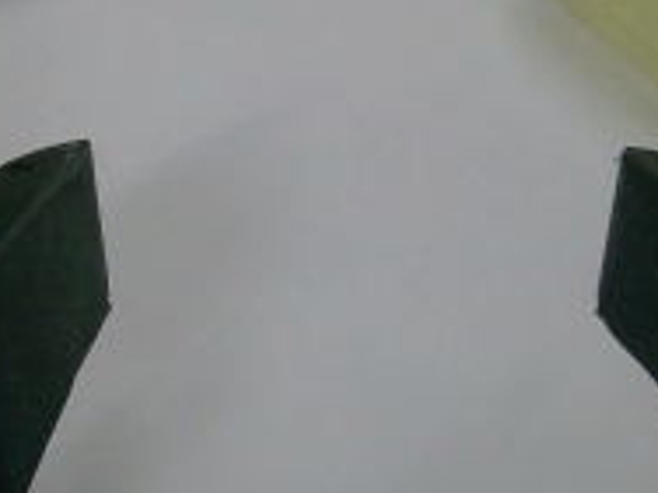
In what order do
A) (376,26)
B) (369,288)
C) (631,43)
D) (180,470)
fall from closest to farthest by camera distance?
(180,470)
(369,288)
(376,26)
(631,43)

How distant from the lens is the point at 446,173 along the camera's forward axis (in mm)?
234

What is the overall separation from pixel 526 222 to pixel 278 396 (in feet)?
0.340

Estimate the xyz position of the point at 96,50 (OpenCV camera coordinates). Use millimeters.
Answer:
(-63, -53, 200)

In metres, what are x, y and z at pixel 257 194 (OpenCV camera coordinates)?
(-0.019, -0.014, 0.202)

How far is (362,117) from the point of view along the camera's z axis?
22.9cm

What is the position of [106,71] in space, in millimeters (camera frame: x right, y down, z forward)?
(-59, -47, 199)

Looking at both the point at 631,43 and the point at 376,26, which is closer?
the point at 376,26

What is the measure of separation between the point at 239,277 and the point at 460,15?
139 millimetres

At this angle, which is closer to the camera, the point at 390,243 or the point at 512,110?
the point at 390,243

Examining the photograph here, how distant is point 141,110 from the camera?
199 mm

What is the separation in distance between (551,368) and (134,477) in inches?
4.70

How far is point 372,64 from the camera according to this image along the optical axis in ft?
0.790

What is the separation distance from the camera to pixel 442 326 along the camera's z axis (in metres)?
0.209

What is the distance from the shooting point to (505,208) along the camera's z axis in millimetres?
238

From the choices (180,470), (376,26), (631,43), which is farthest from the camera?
(631,43)

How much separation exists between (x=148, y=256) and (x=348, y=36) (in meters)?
0.104

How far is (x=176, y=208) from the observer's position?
19.1 cm

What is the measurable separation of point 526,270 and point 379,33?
3.55 inches

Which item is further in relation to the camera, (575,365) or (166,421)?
(575,365)

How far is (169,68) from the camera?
0.682ft

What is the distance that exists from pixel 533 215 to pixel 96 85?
5.41 inches

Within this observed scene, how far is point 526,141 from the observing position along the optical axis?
0.255 metres
